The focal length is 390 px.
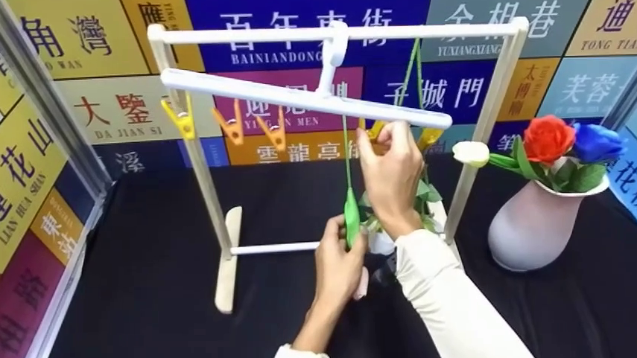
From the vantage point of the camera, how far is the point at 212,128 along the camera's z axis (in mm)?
894

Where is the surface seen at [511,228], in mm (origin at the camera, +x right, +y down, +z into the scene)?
(327, 84, 653)

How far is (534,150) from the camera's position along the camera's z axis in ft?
1.79

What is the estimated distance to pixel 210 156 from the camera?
0.94 m

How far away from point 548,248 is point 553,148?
8.46 inches

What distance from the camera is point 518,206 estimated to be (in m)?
0.63

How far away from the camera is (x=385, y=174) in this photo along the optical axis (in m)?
0.48

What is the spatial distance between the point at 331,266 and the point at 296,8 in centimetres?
43.7

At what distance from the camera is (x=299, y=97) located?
0.48 meters

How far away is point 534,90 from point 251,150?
660mm

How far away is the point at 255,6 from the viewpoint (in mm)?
664

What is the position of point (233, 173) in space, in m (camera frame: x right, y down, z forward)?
(-0.201, -0.015, 0.941)

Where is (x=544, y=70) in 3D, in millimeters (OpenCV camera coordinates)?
(483, -231, 804)

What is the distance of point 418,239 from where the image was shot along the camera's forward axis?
0.45m

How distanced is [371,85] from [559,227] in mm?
434

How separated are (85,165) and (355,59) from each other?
635 millimetres

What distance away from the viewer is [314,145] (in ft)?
3.05
